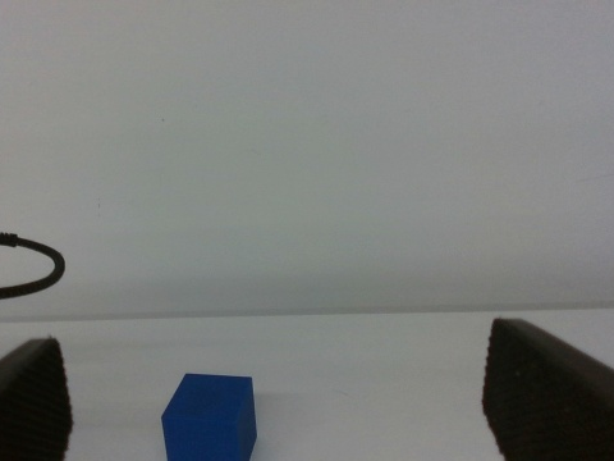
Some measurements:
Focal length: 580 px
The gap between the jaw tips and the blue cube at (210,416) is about 275 mm.
